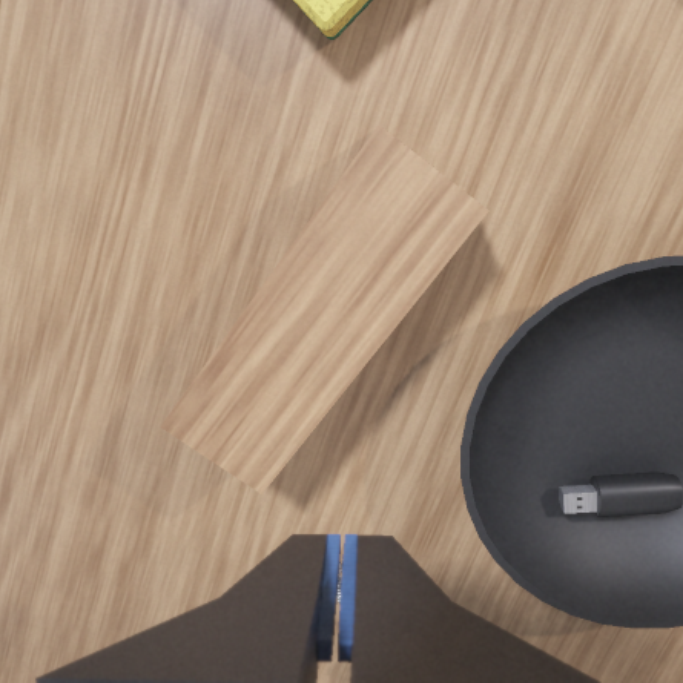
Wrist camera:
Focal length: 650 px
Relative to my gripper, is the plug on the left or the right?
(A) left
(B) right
B
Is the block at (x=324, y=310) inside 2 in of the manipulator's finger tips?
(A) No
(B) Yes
A
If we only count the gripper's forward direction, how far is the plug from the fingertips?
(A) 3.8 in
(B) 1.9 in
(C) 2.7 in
A
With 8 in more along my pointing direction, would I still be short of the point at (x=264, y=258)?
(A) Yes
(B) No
B
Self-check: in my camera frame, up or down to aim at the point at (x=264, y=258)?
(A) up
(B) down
A
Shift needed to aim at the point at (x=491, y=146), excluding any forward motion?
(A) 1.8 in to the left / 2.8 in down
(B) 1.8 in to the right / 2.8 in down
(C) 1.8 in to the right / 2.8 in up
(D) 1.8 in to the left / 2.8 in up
C
